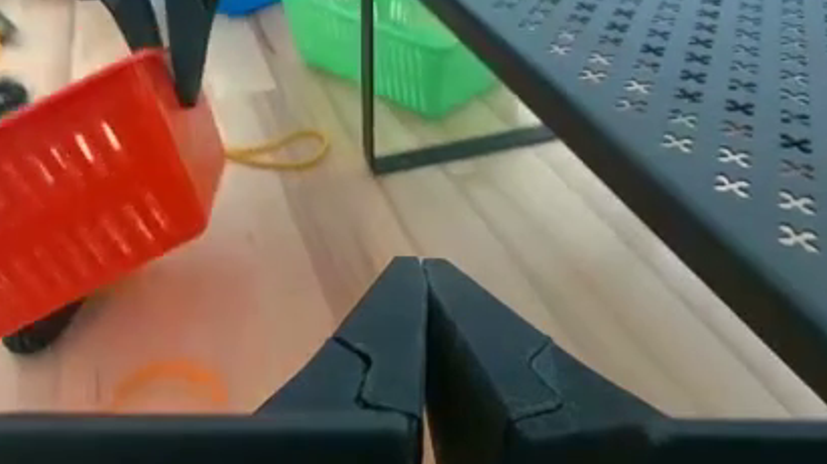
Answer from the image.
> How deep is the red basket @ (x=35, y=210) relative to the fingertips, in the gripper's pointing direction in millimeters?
73 mm
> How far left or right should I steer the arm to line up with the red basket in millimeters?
105 mm to the left
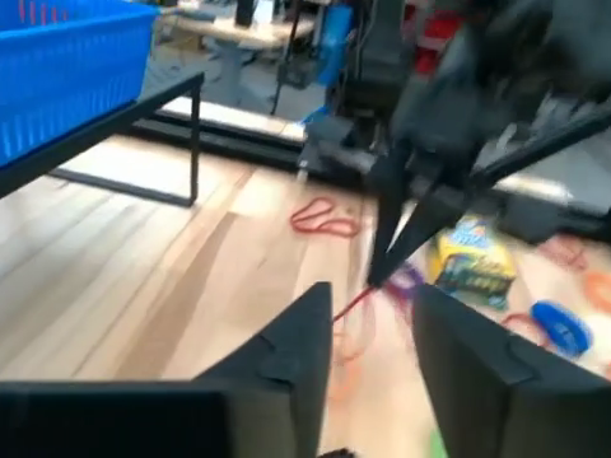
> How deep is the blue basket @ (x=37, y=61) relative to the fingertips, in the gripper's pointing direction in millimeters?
93 mm
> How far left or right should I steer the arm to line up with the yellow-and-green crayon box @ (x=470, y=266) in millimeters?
117 mm to the right
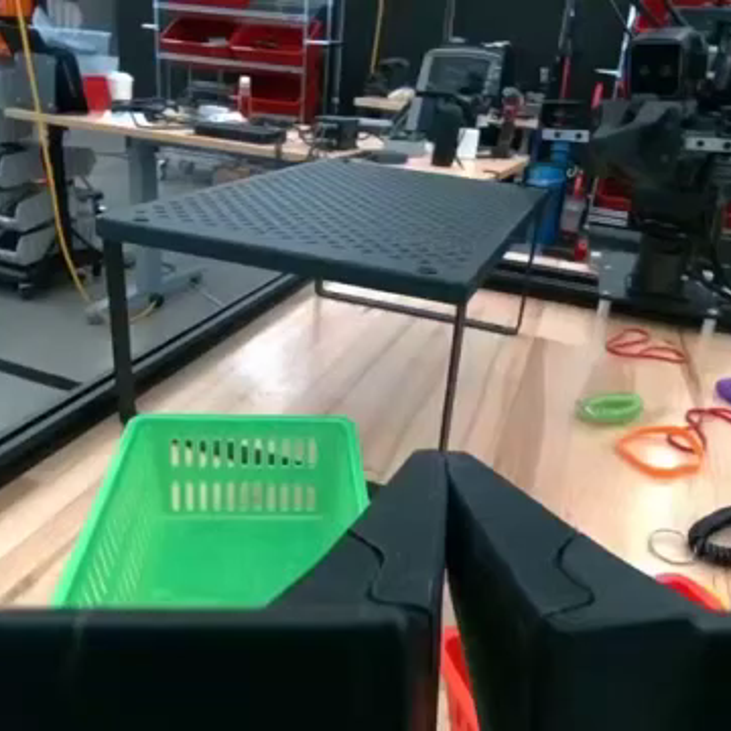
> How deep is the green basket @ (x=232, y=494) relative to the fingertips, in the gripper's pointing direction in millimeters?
206 mm
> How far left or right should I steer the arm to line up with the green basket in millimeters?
91 mm to the left
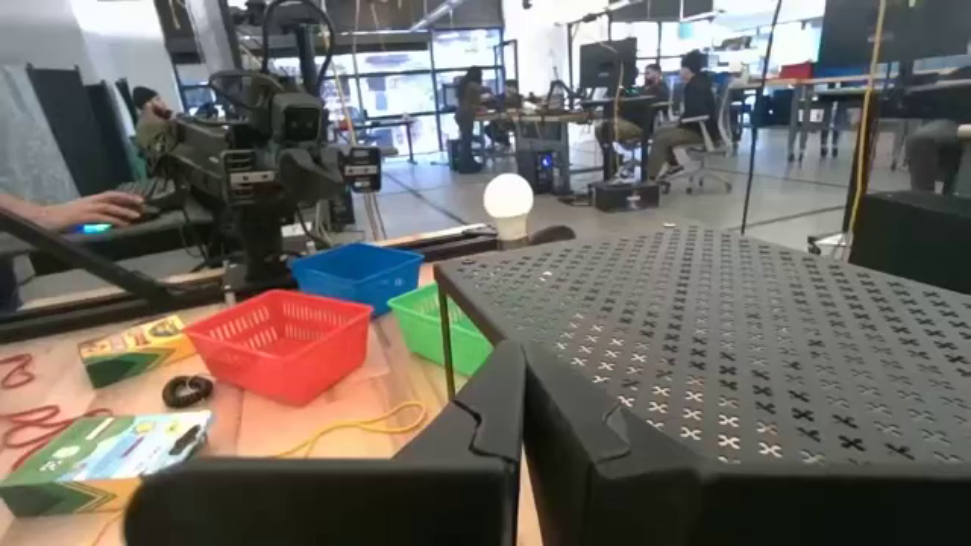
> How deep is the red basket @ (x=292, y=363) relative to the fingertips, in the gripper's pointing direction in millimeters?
263 mm
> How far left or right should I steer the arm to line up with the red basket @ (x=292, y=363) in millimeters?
169 mm to the left
